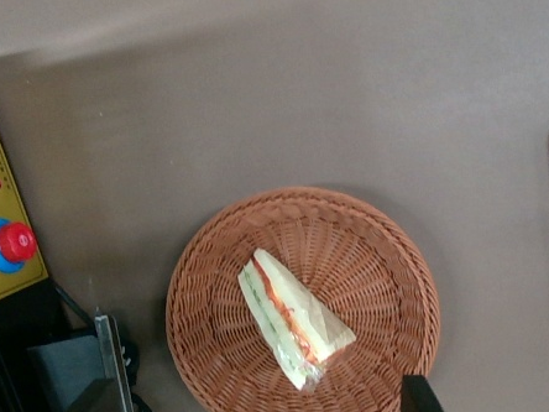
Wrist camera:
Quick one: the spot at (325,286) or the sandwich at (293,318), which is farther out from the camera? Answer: The spot at (325,286).
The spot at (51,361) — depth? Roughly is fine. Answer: 537mm.
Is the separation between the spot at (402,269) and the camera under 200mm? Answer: Nope.
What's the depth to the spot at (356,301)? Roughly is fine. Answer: 535mm.
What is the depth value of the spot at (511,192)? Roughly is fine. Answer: 513mm.
